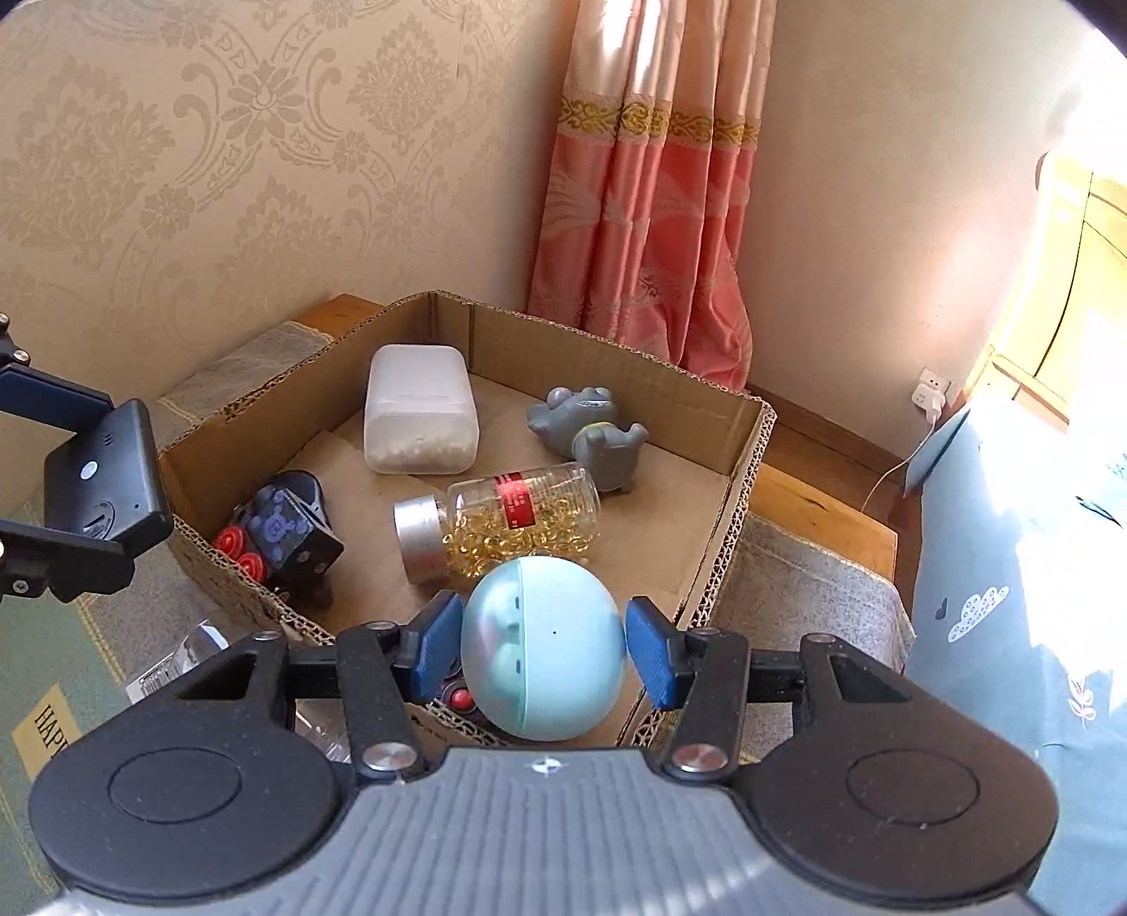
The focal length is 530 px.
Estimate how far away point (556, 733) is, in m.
0.124
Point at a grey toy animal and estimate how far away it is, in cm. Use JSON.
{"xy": [589, 430], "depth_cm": 28.1}
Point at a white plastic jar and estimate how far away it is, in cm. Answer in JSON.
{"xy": [420, 409], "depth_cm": 27.3}
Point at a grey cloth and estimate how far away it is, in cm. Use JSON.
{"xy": [797, 585], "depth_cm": 29.1}
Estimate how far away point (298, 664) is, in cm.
8.8
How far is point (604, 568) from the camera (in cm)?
27.1
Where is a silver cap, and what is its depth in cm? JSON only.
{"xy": [419, 539], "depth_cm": 22.1}
